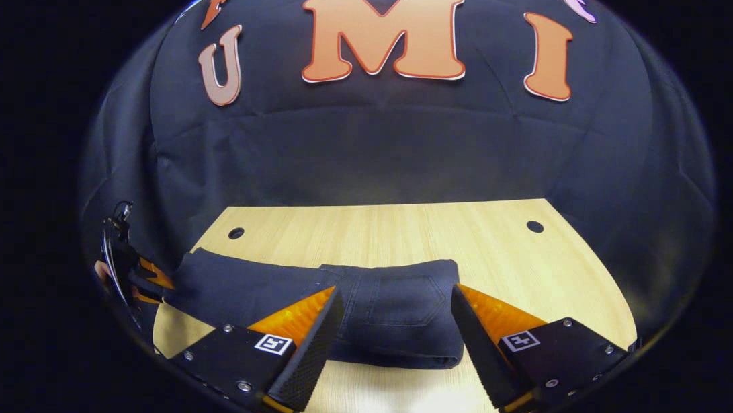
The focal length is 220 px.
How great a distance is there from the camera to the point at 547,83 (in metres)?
0.297

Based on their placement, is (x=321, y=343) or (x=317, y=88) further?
(x=317, y=88)

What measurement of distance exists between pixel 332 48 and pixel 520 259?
27.22 inches

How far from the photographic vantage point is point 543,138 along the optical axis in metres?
0.412

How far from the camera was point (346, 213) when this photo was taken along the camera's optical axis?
24.81 inches

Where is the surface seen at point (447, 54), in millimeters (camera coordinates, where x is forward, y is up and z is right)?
(323, 362, 157)

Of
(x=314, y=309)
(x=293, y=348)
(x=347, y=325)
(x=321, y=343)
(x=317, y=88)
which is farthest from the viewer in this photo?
(x=317, y=88)

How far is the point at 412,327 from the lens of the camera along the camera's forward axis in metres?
0.270

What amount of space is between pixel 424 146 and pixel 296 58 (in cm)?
40.6

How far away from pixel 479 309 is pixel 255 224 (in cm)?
66.8

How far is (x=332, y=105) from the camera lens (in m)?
0.459

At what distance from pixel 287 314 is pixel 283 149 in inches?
21.88

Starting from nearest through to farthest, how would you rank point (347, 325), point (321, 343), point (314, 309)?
point (321, 343)
point (314, 309)
point (347, 325)

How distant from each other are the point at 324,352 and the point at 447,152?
0.531 m

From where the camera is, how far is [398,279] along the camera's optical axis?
356 mm

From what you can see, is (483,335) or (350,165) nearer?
(483,335)

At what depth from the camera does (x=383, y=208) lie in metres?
0.636

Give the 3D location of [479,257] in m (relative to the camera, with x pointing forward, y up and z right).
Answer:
(0.428, -0.133, 0.251)

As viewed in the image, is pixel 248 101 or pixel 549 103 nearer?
pixel 549 103

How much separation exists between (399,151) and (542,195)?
51.9cm

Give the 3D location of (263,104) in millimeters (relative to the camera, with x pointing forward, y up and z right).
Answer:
(474, 302, -288)

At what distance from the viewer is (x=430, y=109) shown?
1.409 ft

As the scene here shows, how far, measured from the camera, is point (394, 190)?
615 millimetres
